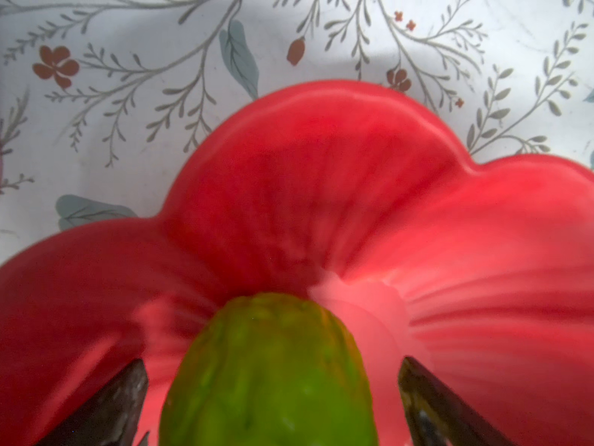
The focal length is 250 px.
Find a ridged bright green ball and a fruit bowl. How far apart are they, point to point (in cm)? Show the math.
Ridged bright green ball: pixel (269, 389), depth ≈ 6.5 cm
Fruit bowl: pixel (332, 200), depth ≈ 9.6 cm
Difference in the image plane ≈ 5.4 cm
Depth difference = 9.6 − 6.5 = 3.1 cm
Total distance = √(difference in the image plane² + depth difference²) = √(5.4² + 3.1²) = 6.2 cm
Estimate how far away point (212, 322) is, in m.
0.089
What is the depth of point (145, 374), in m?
0.095
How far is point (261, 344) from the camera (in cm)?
7.5
